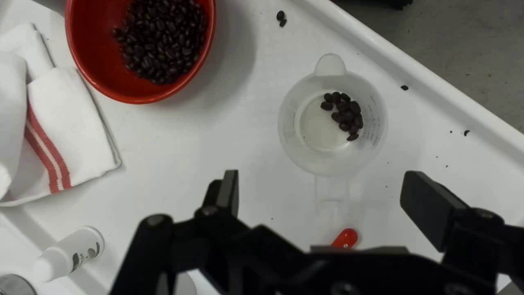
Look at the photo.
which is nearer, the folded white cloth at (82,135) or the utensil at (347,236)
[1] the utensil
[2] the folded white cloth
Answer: [1] the utensil
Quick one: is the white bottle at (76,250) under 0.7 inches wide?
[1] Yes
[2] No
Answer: [2] No
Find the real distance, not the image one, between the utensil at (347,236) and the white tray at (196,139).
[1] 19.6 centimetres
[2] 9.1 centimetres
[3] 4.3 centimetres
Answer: [1] 19.6 centimetres
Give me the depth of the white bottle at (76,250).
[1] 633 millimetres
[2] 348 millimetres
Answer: [2] 348 millimetres
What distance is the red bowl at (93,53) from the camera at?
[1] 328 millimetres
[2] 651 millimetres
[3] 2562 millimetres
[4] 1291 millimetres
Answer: [1] 328 millimetres
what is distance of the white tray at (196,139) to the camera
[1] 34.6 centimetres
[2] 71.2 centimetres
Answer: [1] 34.6 centimetres
